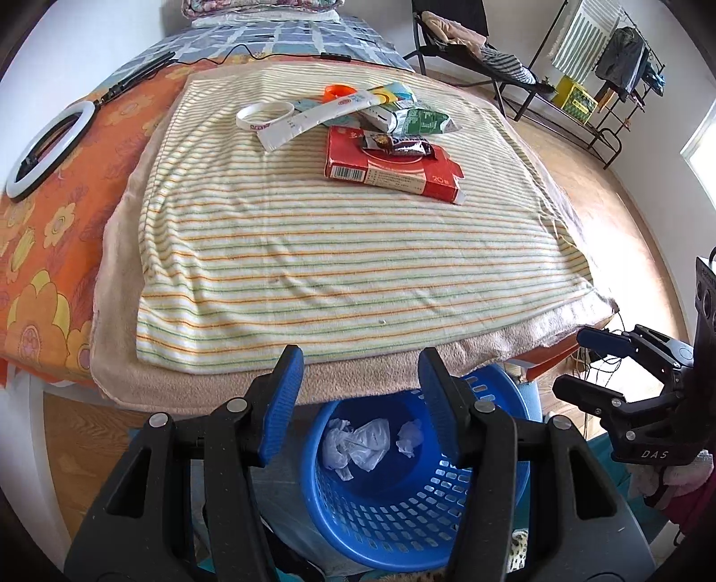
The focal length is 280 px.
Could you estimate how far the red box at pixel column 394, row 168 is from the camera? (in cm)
24.9 cm
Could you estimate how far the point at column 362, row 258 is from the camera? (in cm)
22.2 cm
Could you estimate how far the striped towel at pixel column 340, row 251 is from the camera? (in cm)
22.0 cm
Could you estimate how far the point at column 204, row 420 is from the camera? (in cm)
7.1 cm
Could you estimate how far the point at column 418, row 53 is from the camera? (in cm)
96.8 cm
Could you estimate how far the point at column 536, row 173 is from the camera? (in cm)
39.0 cm
